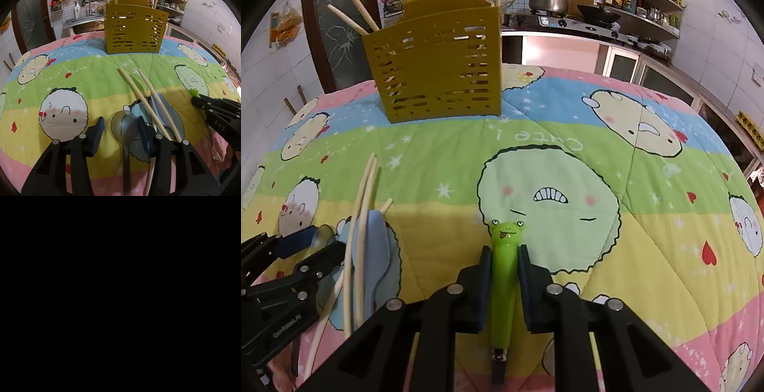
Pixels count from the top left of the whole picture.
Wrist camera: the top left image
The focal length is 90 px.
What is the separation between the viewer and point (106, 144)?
0.103 m

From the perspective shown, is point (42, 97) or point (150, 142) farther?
point (42, 97)

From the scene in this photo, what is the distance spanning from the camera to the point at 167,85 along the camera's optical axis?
160mm

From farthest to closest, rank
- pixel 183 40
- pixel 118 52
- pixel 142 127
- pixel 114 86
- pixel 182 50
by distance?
pixel 183 40
pixel 182 50
pixel 118 52
pixel 114 86
pixel 142 127

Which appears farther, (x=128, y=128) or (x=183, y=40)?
(x=183, y=40)

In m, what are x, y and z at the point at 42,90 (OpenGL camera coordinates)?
(-0.158, 0.011, -0.141)

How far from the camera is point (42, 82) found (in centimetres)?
15.3

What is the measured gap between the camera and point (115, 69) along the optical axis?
17.7 centimetres

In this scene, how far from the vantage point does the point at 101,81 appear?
160mm

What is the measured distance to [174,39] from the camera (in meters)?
0.324

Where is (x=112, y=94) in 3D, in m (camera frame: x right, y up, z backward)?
(-0.012, 0.002, -0.145)

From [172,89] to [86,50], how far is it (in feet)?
0.739

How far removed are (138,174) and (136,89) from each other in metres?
0.125

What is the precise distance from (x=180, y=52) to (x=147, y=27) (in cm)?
17.2

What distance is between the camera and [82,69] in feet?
0.573

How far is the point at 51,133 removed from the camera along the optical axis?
102mm

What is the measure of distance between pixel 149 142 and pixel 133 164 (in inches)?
1.81
